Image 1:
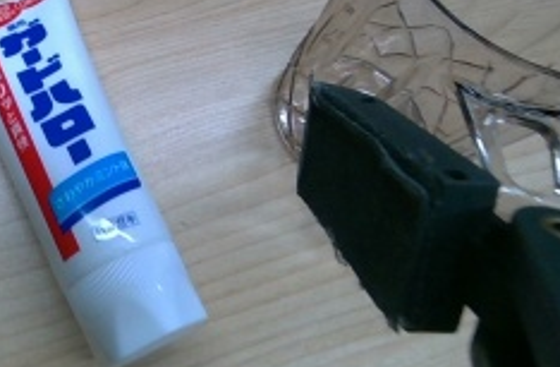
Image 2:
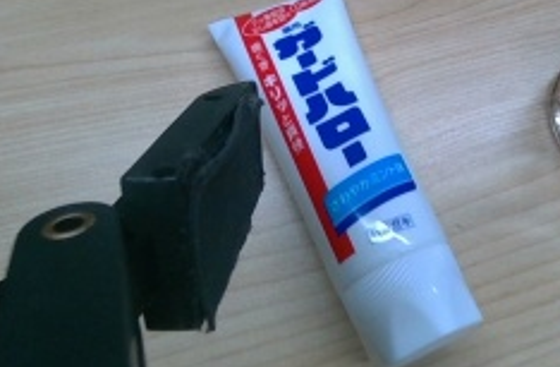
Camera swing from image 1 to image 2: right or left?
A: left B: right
A: left
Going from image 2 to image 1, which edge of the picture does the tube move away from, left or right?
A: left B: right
B: right
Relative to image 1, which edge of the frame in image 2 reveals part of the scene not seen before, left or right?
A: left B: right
A: left
